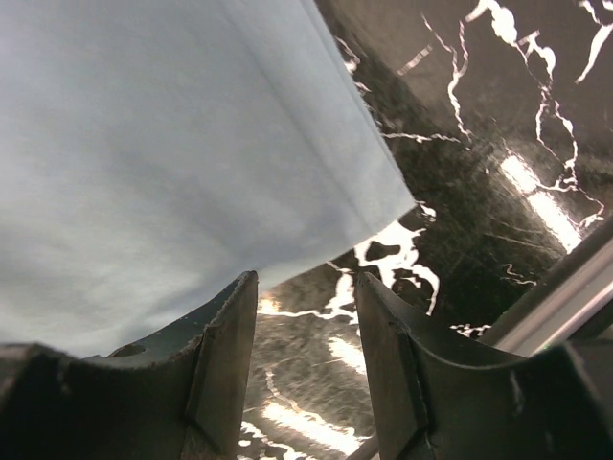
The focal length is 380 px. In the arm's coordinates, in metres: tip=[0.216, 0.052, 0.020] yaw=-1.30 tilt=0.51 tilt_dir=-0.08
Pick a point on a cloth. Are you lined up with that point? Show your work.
Cloth: at (192, 143)
Where the gripper would land: (300, 268)
Error right in the picture: about -0.038 m
Error up in the picture: about 0.055 m
Picture right, in the arm's axes = (cos(yaw), sin(yaw)) = (cos(-1.30), sin(-1.30)) = (0.267, -0.964)
Picture up, in the arm's axes = (-sin(yaw), cos(yaw)) = (0.964, 0.267)
Move = error right * picture right + error up * picture up = -0.038 * (0.267, -0.964) + 0.055 * (0.964, 0.267) = (0.043, 0.051) m
New position = tip + move = (0.216, 0.052) + (0.043, 0.051) = (0.259, 0.103) m
Distance to move = sqrt(0.043^2 + 0.051^2) = 0.067 m
Lined up (within 0.02 m)? 0.067 >= 0.02, so no
